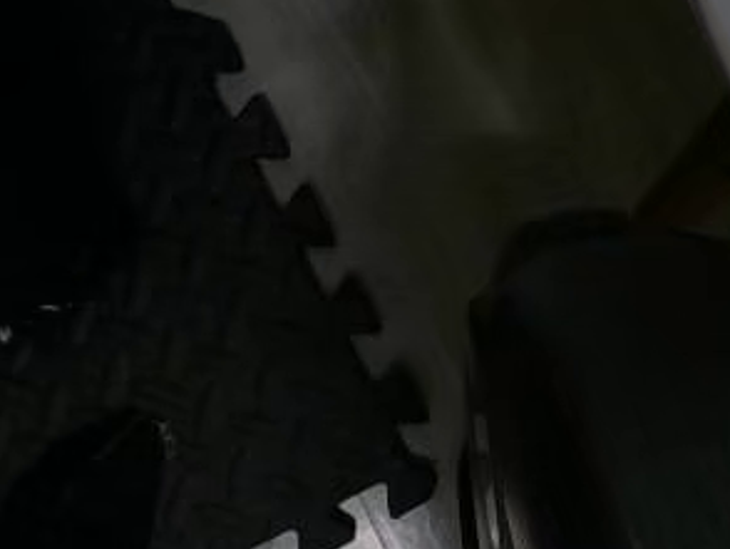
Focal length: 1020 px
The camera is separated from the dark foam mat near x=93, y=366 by 52.5 centimetres.
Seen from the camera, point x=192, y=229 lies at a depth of 53.0 centimetres.
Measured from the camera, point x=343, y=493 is 53.2 centimetres away.
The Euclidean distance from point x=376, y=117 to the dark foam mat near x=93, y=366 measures 20.0 centimetres.
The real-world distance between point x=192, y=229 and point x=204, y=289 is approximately 3.2 centimetres.
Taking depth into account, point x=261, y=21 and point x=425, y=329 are 18.8 centimetres apart.
